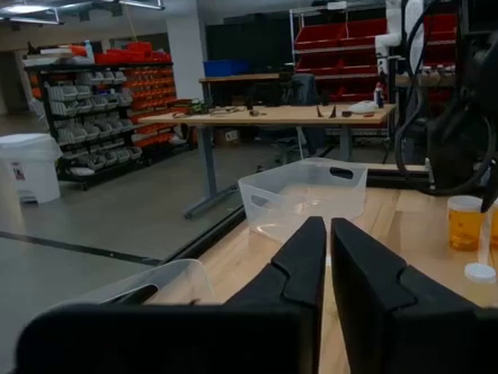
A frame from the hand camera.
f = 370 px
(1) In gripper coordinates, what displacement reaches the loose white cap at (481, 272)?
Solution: right 211 mm, down 208 mm and forward 282 mm
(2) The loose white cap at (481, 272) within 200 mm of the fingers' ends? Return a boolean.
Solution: false
